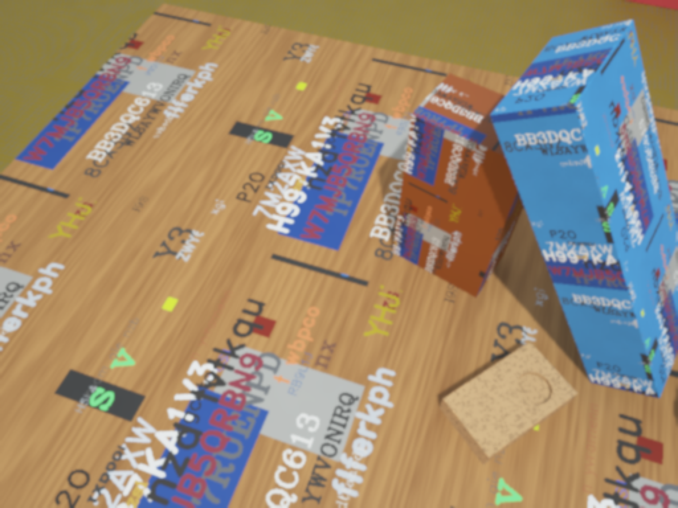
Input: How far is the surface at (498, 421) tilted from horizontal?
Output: 0 degrees
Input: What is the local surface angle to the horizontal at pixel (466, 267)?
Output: 90 degrees
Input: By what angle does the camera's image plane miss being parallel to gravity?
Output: 55 degrees
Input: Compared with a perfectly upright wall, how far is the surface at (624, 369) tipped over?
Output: 0 degrees
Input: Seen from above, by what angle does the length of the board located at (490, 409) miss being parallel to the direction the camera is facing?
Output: 57 degrees
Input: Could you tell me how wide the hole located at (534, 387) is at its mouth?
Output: 0.9 inches
